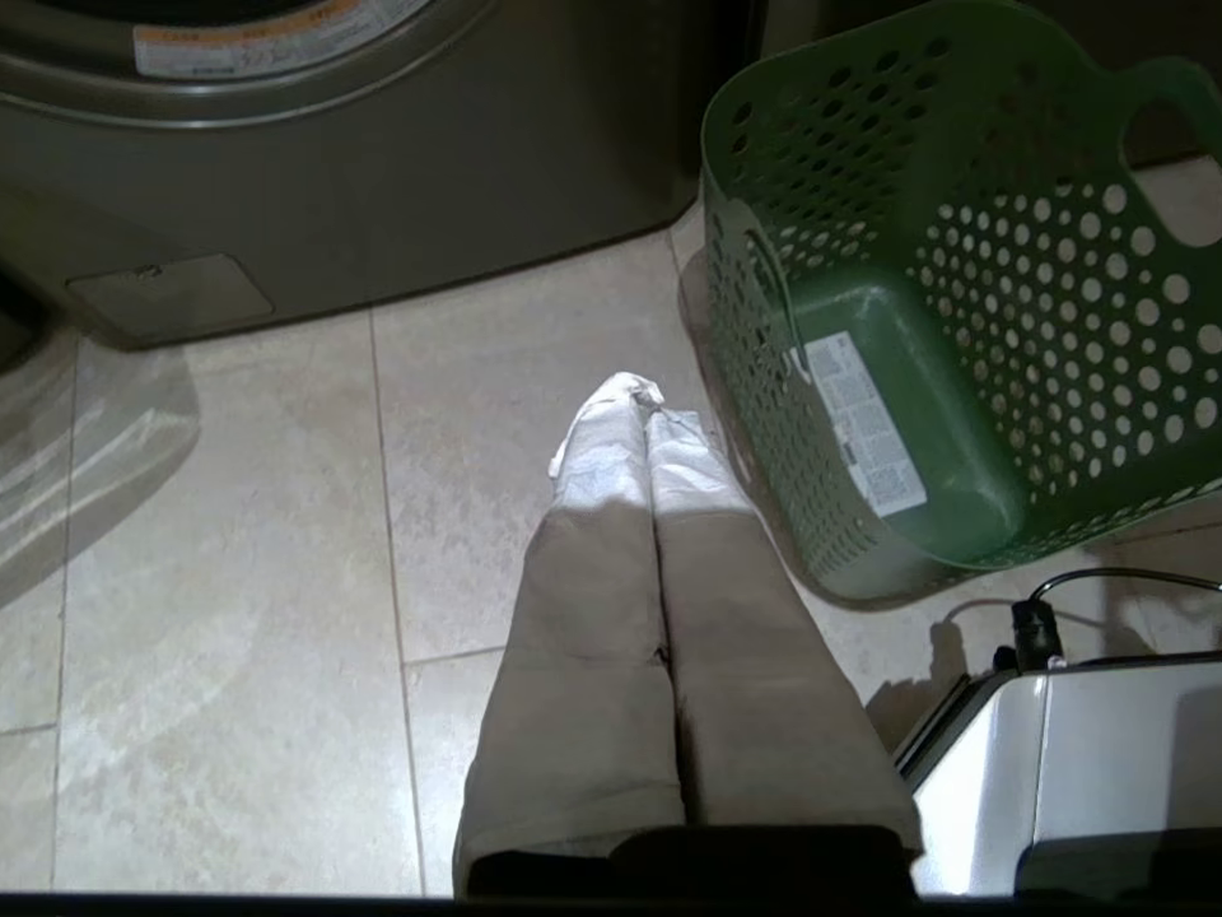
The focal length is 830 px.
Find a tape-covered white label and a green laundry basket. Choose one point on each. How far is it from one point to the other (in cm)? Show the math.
Tape-covered white label: pixel (885, 475), depth ≈ 79.7 cm
Green laundry basket: pixel (969, 313), depth ≈ 76.3 cm
Offset in the image plane ≈ 16.4 cm
Depth offset = 79.7 − 76.3 = 3.4 cm
Straight-line distance = √(offset in the image plane² + depth offset²) = √(16.4² + 3.4²) = 16.7 cm
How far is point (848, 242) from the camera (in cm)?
81.3
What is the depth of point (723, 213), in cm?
55.2
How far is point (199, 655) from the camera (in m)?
0.80
